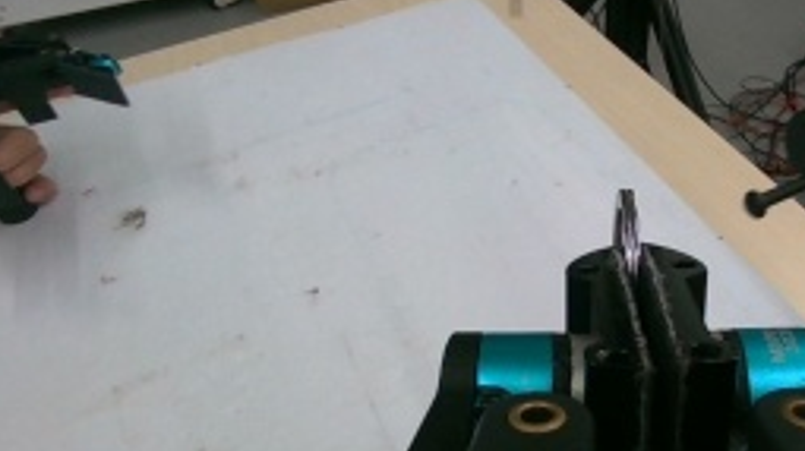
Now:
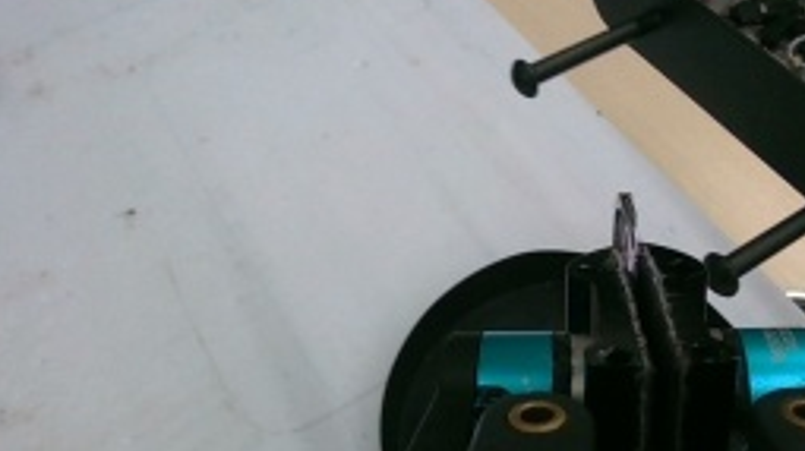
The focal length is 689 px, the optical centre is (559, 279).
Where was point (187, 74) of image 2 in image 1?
[364, 180]
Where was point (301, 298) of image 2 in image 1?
hidden
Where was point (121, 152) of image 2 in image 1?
[307, 240]
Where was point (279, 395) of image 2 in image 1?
out of view
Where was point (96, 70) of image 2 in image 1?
[288, 172]
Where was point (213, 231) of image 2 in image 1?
[384, 312]
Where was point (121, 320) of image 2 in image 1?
[305, 381]
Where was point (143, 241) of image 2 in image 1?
[325, 316]
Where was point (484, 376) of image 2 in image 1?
on the gripper
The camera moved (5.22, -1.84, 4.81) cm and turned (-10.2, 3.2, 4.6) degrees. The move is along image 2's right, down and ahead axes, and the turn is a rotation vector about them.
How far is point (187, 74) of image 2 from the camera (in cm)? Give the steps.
In image 1: (364, 180)
Lens distortion: small
With the camera's turn undone = (364, 180) rotated by (10.2, -3.2, -4.6) degrees = (300, 66)
Parallax in x = 300 - 187 = 113 px
Pixels from centre = 300 - 559 = -259 px
Depth = (focal length · move right - pixels from centre · move ahead) / parallax = (689 · 5.22 - (-259) · 4.81) / 113 = (3596.58 - (-1245.79)) / 113 = 4842.37 / 113 = 42.9 cm
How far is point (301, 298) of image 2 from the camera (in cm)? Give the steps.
In image 1: hidden, so can't triangulate
Estimated depth ≈ 34.0 cm
